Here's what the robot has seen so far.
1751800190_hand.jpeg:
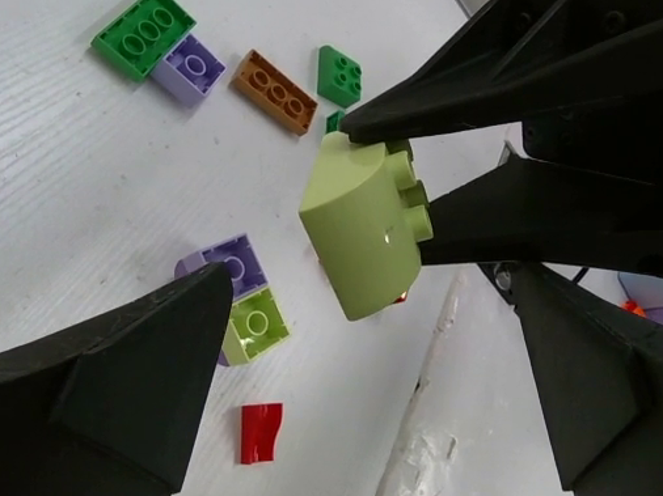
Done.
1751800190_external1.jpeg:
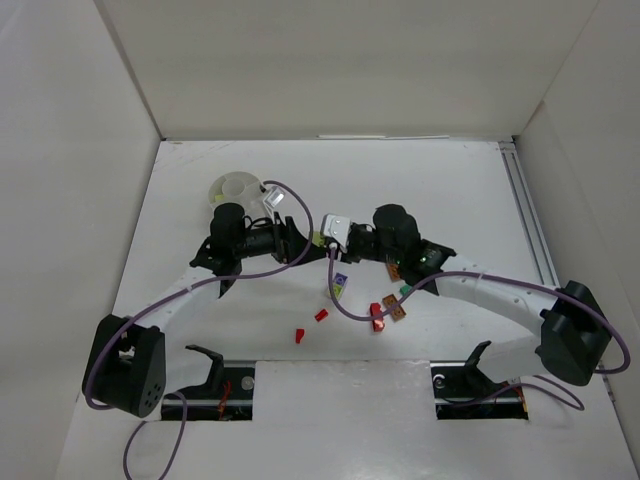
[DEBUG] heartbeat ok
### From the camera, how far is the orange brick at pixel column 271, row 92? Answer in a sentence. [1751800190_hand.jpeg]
That's 15 in.

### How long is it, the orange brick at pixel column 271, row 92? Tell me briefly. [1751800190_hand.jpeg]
Approximately 3 in.

